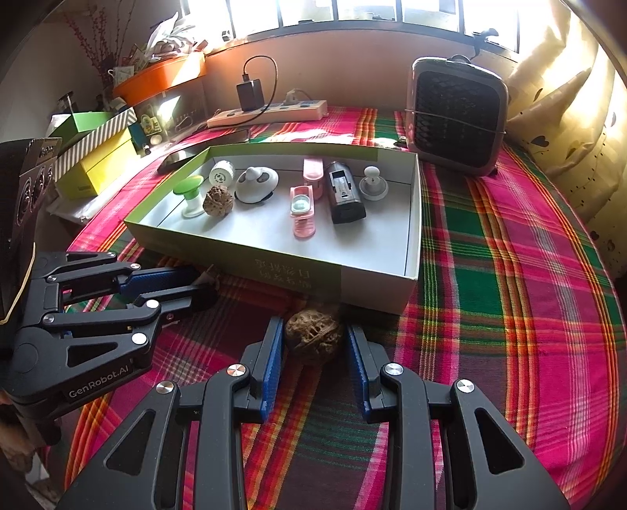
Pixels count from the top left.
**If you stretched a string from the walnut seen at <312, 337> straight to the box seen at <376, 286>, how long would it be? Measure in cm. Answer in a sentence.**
The walnut seen at <312, 337> and the box seen at <376, 286> are 4 cm apart.

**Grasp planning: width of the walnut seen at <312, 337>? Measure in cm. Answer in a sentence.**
Width-wise, the walnut seen at <312, 337> comes in at 3 cm.

